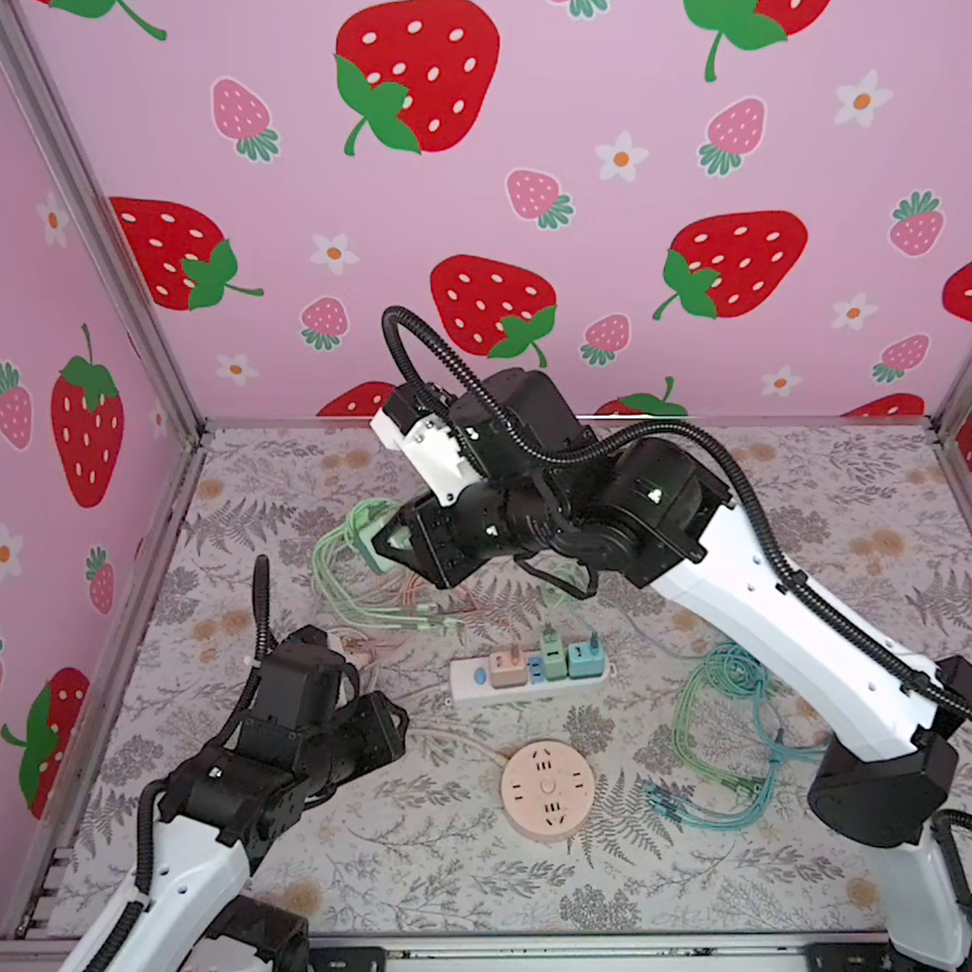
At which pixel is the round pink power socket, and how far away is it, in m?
(546, 788), 0.856 m
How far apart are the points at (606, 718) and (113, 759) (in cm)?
56.9
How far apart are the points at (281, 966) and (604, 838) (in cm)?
34.5
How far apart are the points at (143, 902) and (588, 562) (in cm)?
34.7
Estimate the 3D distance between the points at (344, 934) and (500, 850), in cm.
17.3
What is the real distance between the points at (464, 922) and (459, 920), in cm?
0.5
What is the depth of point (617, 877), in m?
0.825
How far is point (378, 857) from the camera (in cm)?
84.0
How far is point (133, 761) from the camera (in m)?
0.902
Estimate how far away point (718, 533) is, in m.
0.481
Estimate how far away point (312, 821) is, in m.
0.861
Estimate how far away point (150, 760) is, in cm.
90.7
